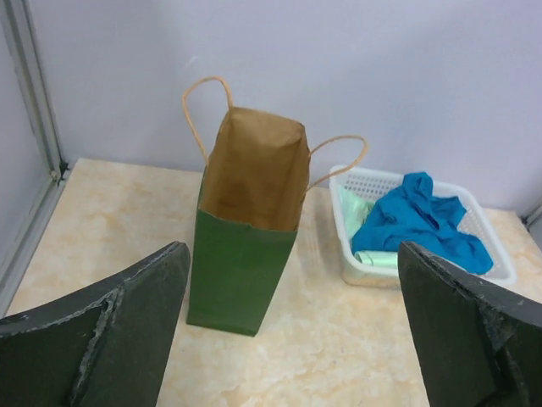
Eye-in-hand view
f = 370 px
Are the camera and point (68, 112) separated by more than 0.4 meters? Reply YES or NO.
YES
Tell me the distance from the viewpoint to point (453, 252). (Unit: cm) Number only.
72
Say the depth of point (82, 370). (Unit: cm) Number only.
8
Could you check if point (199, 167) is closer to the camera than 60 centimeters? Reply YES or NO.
NO
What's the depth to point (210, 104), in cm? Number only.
71
